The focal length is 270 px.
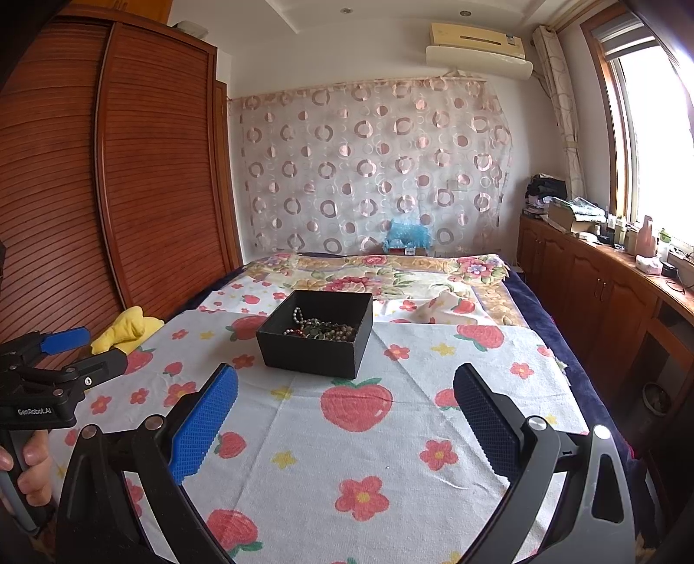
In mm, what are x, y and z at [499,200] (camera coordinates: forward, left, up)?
(1789, -1225, 735)

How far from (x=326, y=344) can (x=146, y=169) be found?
3.447 feet

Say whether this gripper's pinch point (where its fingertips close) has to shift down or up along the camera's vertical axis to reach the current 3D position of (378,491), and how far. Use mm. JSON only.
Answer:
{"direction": "down", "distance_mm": 130}

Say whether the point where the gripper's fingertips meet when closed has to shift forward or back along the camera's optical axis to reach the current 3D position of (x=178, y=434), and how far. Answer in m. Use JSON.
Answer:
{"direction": "back", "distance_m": 0.070}

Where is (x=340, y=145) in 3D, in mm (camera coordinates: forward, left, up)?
(1886, 44, 1162)

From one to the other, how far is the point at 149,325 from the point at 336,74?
2.19 m

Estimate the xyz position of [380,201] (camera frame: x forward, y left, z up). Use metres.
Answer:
(2.039, -0.274, 0.725)

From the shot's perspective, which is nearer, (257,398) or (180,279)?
(257,398)

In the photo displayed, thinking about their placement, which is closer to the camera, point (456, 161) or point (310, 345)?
point (310, 345)

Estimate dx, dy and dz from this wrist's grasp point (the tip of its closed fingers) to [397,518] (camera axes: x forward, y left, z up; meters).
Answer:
(0.022, -0.040, -0.142)

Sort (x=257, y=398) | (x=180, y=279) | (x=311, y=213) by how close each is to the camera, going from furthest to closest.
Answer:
(x=311, y=213) > (x=180, y=279) > (x=257, y=398)

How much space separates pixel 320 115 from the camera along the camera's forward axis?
1.80 meters

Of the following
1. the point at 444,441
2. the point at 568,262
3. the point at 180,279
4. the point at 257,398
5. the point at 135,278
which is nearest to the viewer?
the point at 444,441

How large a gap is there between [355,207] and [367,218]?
130 mm

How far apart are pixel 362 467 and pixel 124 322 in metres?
0.69

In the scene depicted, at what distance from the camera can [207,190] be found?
3.856ft

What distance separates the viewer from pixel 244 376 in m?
0.32

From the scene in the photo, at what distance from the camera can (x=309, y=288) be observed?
1.25 meters

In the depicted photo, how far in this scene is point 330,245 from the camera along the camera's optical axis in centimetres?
224.9

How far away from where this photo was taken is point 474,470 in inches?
7.07

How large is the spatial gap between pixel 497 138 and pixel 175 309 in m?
2.40

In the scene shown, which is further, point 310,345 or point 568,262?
point 568,262

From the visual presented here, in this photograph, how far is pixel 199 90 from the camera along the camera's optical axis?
0.92m

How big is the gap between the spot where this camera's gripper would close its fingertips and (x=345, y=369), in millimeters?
185

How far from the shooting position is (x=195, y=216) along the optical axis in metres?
1.11

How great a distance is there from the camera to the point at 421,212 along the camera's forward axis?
2.02m

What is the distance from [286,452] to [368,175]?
205.5 cm
